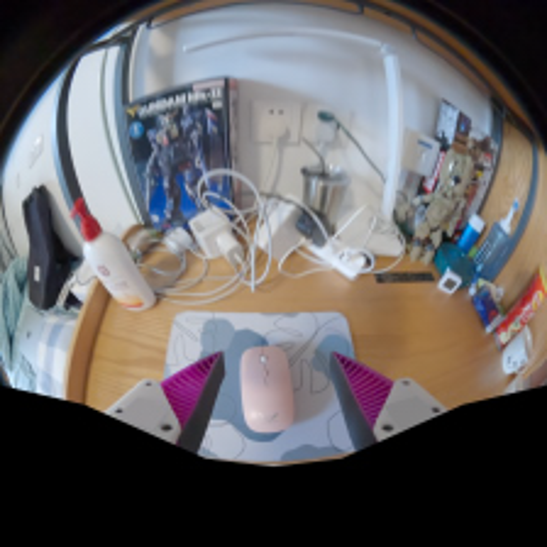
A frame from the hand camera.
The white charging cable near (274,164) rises 189 mm from the table.
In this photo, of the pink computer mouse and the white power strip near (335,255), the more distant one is the white power strip.
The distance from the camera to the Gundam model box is 270 mm.
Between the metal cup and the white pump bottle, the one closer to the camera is the white pump bottle.
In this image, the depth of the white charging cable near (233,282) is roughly 351 mm.
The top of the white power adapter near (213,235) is 61 mm above the table.
